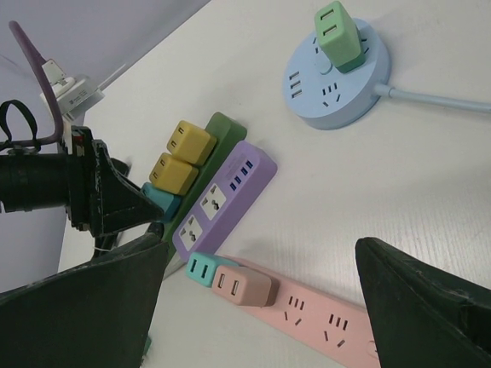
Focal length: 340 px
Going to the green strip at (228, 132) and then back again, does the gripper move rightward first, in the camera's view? no
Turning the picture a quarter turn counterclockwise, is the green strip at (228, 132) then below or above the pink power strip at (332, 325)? below
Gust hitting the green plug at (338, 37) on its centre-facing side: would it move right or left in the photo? right
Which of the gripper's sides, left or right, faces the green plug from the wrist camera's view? right
